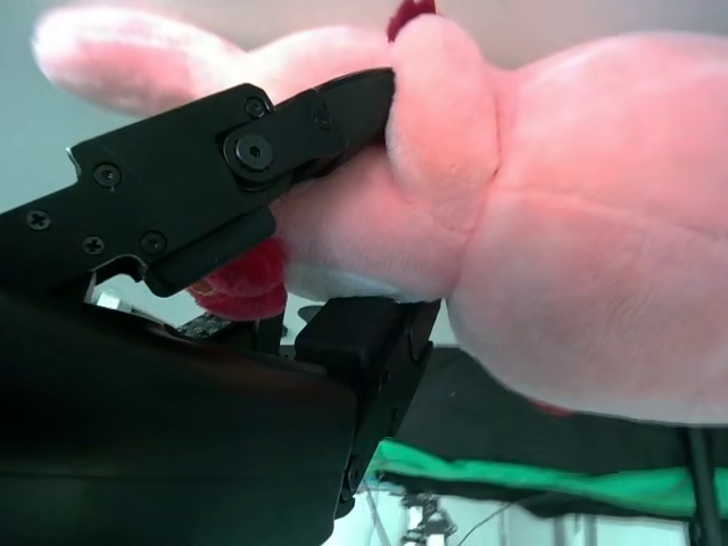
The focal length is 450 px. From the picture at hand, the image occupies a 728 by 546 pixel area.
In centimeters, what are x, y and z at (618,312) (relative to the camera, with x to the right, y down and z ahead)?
(5.4, 0.8, 9.7)

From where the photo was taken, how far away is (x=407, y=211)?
0.100 m

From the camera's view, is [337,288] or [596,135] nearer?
[596,135]

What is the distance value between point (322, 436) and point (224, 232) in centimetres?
4.0

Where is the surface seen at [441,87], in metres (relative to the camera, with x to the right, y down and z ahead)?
(0.016, -0.040, 0.095)

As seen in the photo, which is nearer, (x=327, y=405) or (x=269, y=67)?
(x=327, y=405)

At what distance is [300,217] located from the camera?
0.102 m

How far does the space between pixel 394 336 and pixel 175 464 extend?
0.060 m

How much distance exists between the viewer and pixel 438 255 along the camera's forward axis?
0.103 m

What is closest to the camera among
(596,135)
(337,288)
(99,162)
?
(99,162)

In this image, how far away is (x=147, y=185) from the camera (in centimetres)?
6.9

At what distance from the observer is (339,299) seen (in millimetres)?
113

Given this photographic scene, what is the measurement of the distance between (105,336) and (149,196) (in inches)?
0.94

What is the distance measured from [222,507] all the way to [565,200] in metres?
0.084

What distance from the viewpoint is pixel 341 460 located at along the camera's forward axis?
0.083 meters

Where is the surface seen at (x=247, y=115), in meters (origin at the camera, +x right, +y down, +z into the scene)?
(-0.021, -0.028, 0.079)

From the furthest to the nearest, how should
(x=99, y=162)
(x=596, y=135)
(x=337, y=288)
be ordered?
(x=337, y=288) > (x=596, y=135) > (x=99, y=162)

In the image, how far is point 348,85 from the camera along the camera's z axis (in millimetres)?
90

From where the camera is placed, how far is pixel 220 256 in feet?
0.255

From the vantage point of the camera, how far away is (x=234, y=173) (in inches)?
3.02

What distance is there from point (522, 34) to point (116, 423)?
0.153 m

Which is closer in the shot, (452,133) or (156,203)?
(156,203)

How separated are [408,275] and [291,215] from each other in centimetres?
3.0
